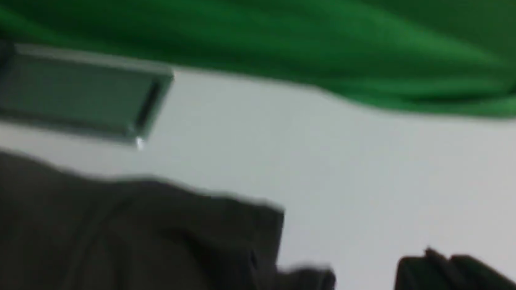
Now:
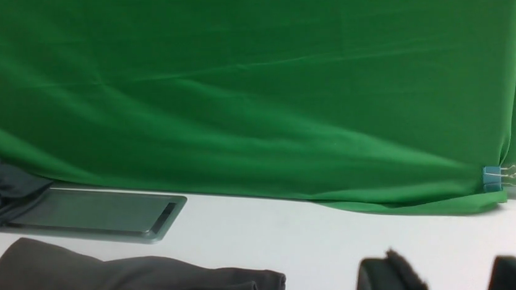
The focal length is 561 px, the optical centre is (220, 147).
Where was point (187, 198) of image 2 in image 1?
[174, 76]
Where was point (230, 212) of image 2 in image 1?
[225, 100]
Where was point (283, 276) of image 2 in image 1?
[281, 211]
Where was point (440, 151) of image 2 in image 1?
[483, 47]
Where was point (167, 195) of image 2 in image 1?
[150, 70]
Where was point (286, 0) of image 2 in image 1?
out of view
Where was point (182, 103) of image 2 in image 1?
out of view
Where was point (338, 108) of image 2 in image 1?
out of view
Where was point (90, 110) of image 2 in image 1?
out of view
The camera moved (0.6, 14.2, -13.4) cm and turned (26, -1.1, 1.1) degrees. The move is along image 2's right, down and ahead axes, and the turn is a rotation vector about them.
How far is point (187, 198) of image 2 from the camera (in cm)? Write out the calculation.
In image 1: (174, 76)
Lens distortion: small
Without the rotation = (174, 76) rotated by (-26, 1.1, -1.1) degrees = (184, 339)
Shift in y = 339 - 198 = 141 px
Pixels from centre = 339 - 147 = 192 px
Depth = (focal length · move down - pixels from centre · move ahead) / shift = (561 · 14.2 - 192 · (-13.4)) / 141 = (7966.2 - (-2572.8)) / 141 = 10539 / 141 = 74.7 cm
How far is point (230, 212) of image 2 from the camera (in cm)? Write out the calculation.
In image 1: (225, 100)
Lens distortion: small
Without the rotation = (225, 100) rotated by (-26, 1.1, -1.1) degrees = (238, 365)
Shift in y = 365 - 212 = 153 px
Pixels from centre = 365 - 147 = 218 px
Depth = (focal length · move down - pixels from centre · move ahead) / shift = (561 · 14.2 - 218 · (-13.4)) / 153 = (7966.2 - (-2921.2)) / 153 = 10887.4 / 153 = 71.2 cm
